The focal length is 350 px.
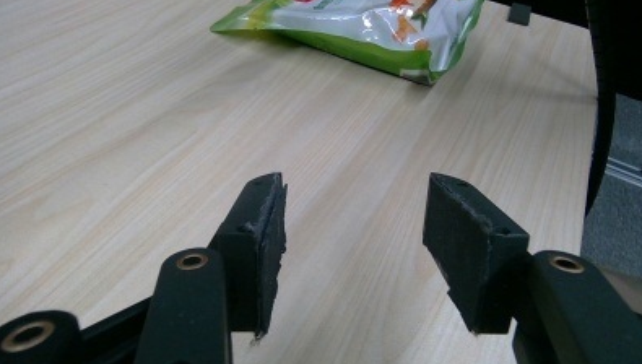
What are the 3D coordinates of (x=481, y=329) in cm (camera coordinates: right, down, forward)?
(3.6, 3.3, 7.7)

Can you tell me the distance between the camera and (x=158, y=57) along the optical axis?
0.28 metres

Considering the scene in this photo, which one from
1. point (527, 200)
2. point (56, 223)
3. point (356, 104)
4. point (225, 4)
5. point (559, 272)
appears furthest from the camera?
point (225, 4)

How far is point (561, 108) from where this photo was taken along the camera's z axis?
0.870 ft

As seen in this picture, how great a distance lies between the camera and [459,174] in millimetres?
217

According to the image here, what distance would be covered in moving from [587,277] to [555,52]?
1.099ft

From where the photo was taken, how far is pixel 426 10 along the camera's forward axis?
0.849 feet

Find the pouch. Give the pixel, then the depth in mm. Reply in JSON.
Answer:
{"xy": [363, 17], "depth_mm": 267}

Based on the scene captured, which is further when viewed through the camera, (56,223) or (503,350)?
(56,223)

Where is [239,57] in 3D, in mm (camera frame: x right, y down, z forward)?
(-65, -100, 283)

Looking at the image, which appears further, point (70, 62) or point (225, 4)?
point (225, 4)

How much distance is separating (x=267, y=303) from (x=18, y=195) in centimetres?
18.7

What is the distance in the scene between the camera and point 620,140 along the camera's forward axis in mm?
1171

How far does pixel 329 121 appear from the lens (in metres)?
0.24

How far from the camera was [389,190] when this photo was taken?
0.675 feet

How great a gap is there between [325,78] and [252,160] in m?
0.10

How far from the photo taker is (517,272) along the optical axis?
0.07 metres

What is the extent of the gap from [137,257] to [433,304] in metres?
0.14
